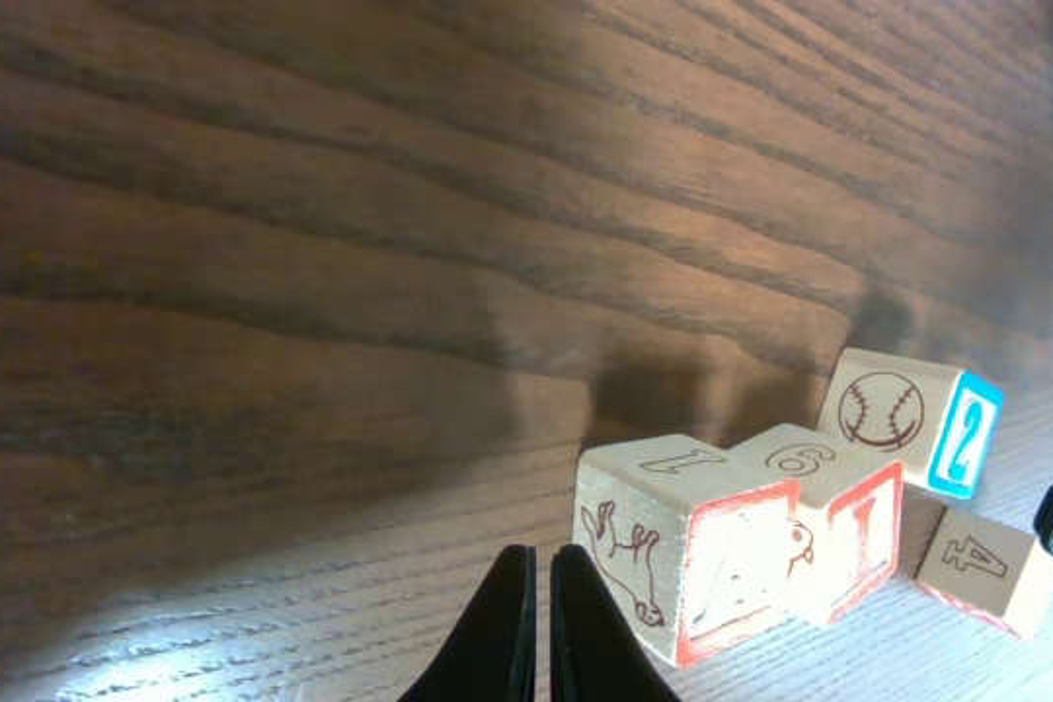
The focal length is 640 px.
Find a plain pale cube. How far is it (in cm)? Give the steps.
Position in the image: (987, 568)
Opposite edges: (971, 615), (1011, 526)
Size in the image = sqrt((1011 - 971)^2 + (615 - 526)^2) = 98 px
Physical size ≈ 3.3 cm
Distance = focal length * physical size / size in the image = 640 * 3.3 / 98 = 21.6 cm
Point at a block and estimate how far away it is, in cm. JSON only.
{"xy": [909, 408], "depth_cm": 15.3}
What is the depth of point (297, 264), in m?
0.09
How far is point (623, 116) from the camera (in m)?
0.12
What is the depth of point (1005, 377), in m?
0.24
